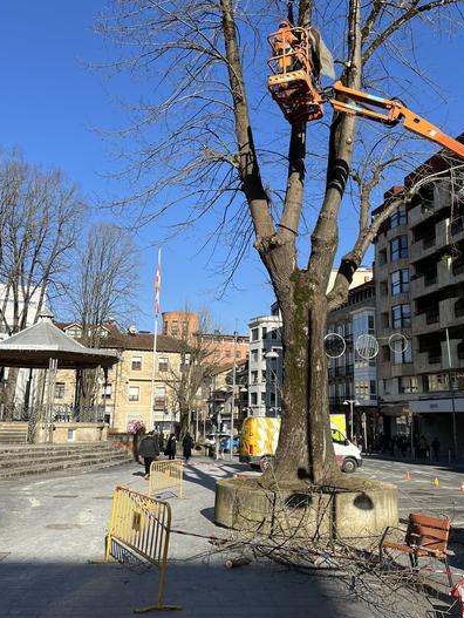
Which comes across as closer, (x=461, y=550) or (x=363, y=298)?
(x=461, y=550)

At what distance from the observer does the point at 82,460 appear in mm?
23887

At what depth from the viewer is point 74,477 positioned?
764 inches

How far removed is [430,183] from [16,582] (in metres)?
9.73

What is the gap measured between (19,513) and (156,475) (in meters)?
3.89

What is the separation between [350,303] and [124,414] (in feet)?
92.6

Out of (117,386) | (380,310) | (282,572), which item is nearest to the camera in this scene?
(282,572)

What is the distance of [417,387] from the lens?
4877 cm

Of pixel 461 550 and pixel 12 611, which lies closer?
pixel 12 611

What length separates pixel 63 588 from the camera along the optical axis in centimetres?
684

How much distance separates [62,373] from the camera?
68459 millimetres

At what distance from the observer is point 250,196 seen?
11288 mm

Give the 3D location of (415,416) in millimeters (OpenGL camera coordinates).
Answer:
(14527, -8519, -49163)

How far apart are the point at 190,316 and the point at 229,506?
52963 mm

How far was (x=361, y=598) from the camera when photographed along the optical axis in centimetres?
660

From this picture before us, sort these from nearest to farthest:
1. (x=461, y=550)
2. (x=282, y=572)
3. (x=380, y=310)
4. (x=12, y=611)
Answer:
(x=12, y=611)
(x=282, y=572)
(x=461, y=550)
(x=380, y=310)

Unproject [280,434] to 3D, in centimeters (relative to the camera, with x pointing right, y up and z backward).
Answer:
(83, -212, -1065)

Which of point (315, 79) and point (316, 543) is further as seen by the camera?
point (315, 79)

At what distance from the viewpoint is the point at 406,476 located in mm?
24488

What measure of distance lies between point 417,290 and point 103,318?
24.2 metres

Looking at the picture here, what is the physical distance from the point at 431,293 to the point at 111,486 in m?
35.4

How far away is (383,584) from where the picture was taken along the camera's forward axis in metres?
7.10

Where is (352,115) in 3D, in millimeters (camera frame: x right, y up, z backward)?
(2143, 3450, -10892)
